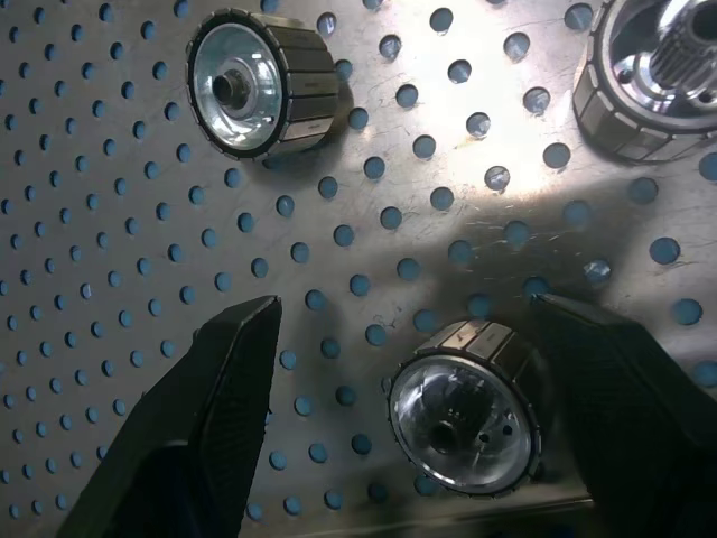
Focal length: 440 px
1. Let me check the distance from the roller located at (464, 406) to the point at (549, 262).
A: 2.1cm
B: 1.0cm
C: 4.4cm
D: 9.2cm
C: 4.4cm
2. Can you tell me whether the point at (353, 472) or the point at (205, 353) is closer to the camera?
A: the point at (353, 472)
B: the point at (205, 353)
B: the point at (205, 353)
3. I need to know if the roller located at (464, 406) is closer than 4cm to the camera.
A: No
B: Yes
A: No
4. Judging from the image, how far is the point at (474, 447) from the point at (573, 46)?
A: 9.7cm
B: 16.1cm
A: 9.7cm
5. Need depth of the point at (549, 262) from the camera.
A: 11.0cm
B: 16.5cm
A: 11.0cm
